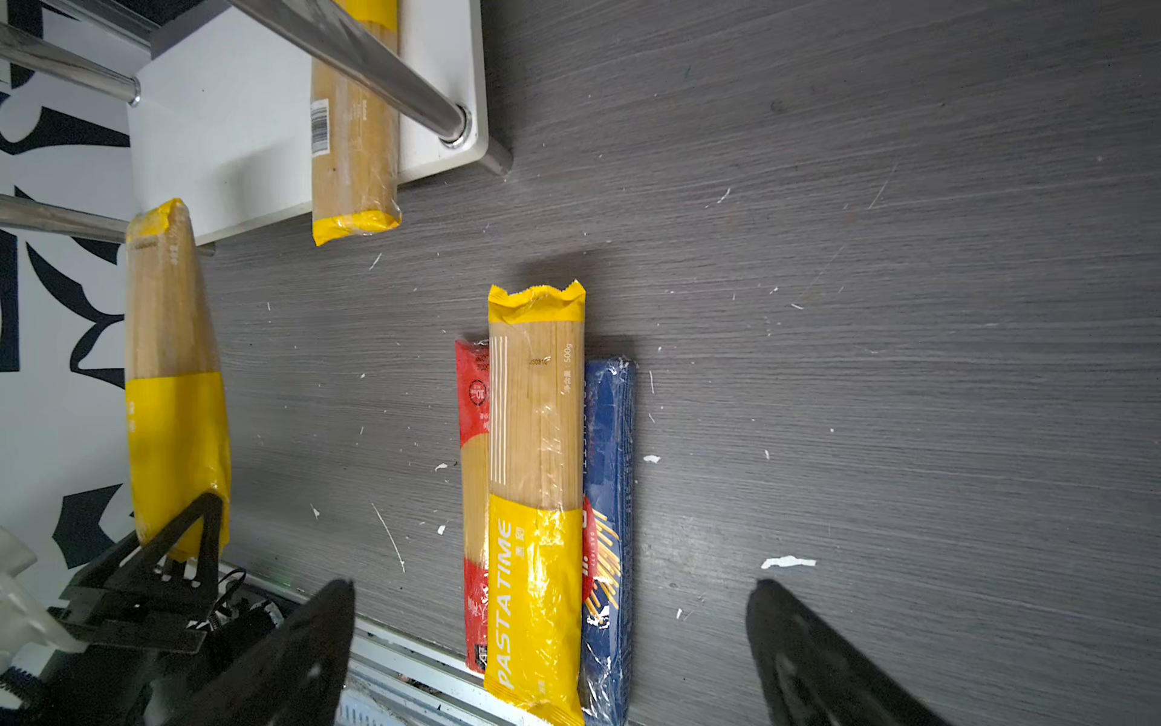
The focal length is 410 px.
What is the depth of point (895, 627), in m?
0.27
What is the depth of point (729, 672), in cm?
31.1
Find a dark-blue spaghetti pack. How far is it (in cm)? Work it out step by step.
Pixel: (610, 374)
Opposite edges: (584, 541), (631, 542)
Size in the image = sqrt((631 - 584)**2 + (542 - 541)**2) = 47 px
Real size ~ 3.7 cm
Distance from the camera = focal length * real size / size in the image = 410 * 3.7 / 47 = 32.3 cm
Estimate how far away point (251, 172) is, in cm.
41.9
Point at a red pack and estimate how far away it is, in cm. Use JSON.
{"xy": [469, 351], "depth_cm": 37.2}
